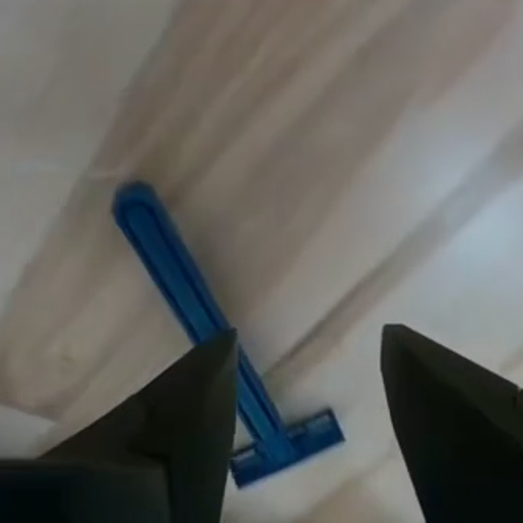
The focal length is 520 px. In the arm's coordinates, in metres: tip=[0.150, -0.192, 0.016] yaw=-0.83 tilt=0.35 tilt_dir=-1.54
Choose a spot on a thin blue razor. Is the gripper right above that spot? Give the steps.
Thin blue razor: at (171, 276)
Where the gripper would land: (266, 239)
Error right in the image ≈ -0.027 m
Error up in the image ≈ -0.001 m
Image right, in the arm's axes = (cos(yaw), sin(yaw)) = (cos(-0.83), sin(-0.83)) = (0.675, -0.738)
Image up, in the arm's axes = (-sin(yaw), cos(yaw)) = (0.738, 0.675)
Move = error right · image right + error up · image up = -0.027 · (0.675, -0.738) + (-0.001) · (0.738, 0.675) = (-0.019, 0.019) m
Target = tip + move = (0.150, -0.192) + (-0.019, 0.019) = (0.131, -0.173) m
Length of the move = √((-0.019)² + 0.019²) = 0.027 m
Lined up (within 0.02 m)? 0.027 ≥ 0.02, so no
